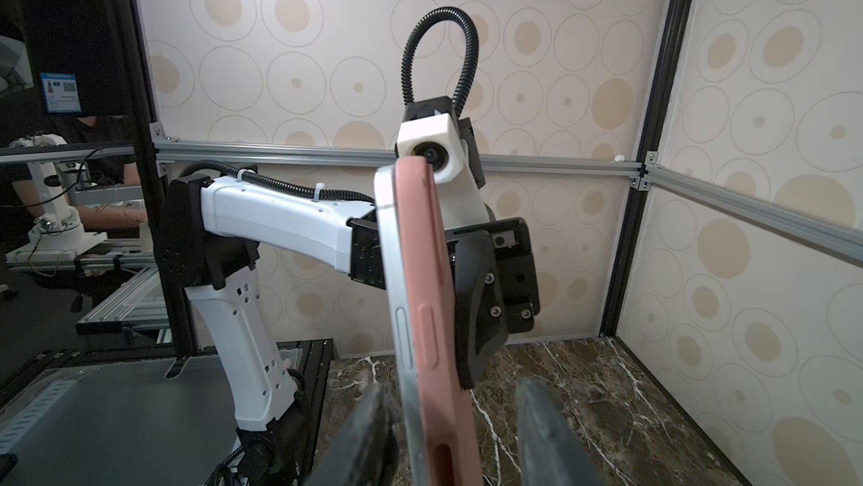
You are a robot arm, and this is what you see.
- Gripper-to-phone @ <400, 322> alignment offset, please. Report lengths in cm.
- left: 1.6 cm, up: 0.4 cm
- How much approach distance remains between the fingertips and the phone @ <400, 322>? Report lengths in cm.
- 2.1 cm
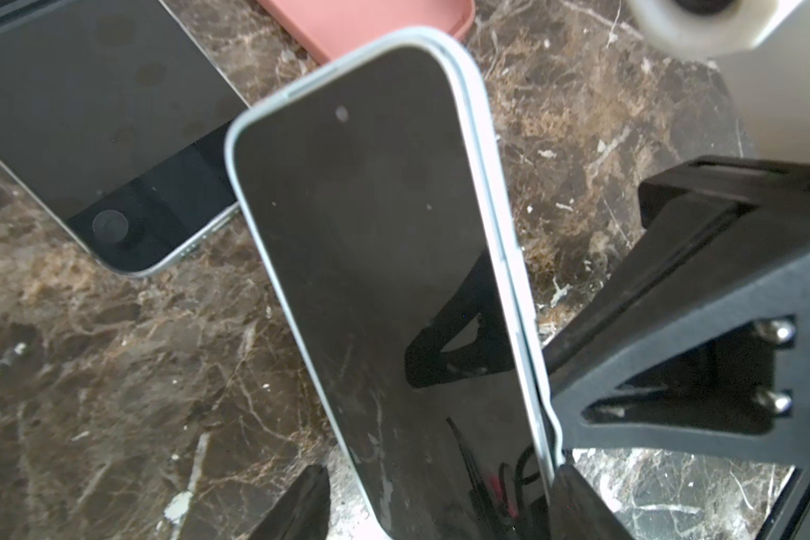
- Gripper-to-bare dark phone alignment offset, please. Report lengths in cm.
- left: 11.7 cm, up: 8.2 cm
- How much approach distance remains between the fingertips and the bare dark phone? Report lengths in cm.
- 7.0 cm
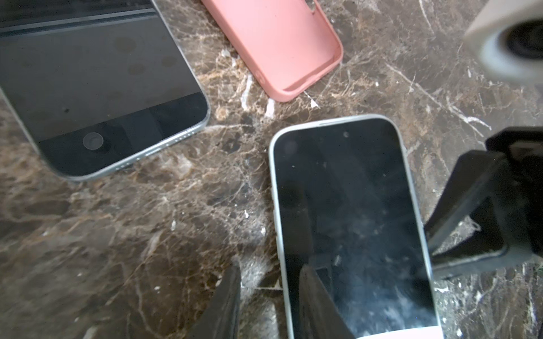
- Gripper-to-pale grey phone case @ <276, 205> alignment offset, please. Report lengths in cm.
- right: 0.5 cm, up: 2.4 cm
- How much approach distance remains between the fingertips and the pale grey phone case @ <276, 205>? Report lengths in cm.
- 2.4 cm
